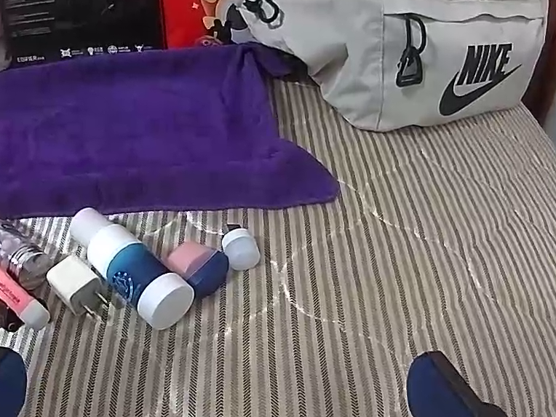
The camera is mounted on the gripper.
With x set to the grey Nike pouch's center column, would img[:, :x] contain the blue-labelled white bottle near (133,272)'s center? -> Yes.
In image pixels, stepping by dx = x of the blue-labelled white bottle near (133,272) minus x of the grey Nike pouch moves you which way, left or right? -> Left.
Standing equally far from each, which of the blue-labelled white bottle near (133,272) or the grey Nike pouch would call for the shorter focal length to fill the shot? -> The grey Nike pouch.
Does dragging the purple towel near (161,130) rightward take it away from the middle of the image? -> No.
